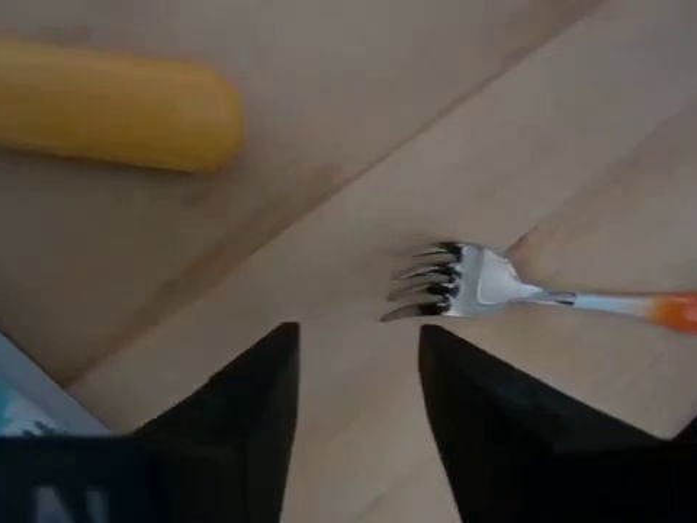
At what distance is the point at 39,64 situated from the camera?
7.8 cm

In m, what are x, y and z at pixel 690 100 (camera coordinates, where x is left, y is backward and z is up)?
(-0.127, -0.182, 0.060)

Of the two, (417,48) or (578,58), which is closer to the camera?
(417,48)

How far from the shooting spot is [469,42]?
0.415ft

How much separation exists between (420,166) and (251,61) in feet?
0.175

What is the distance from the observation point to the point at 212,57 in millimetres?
97

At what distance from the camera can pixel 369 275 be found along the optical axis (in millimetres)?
134

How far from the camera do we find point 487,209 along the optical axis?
0.490 ft

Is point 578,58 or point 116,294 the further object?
point 578,58

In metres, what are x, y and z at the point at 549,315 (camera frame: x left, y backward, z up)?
(-0.078, -0.187, -0.021)

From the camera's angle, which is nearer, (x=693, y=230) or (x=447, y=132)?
(x=447, y=132)

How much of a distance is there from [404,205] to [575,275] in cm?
9.4

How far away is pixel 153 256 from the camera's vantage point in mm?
101

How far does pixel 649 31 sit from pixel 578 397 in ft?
0.483

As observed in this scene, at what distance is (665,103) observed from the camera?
175 millimetres

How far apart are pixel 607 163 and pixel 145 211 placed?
155 mm

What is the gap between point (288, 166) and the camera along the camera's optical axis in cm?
11.2

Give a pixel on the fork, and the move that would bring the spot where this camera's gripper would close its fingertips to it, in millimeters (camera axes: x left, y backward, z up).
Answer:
[546, 297], offset (-71, -73, 7)
